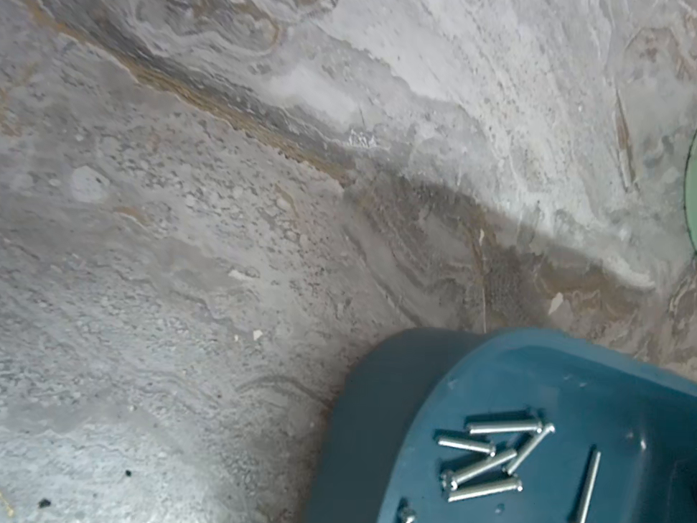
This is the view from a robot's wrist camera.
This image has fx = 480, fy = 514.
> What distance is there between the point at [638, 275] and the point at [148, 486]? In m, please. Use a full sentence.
In the real scene, the point at [638, 275] and the point at [148, 486] are separated by 0.268m, point to point.
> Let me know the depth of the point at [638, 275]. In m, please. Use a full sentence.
The point at [638, 275] is at a depth of 0.274m.
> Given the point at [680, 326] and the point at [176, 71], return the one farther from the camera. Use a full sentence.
Measured from the camera, the farther of the point at [680, 326] and the point at [176, 71] is the point at [680, 326].
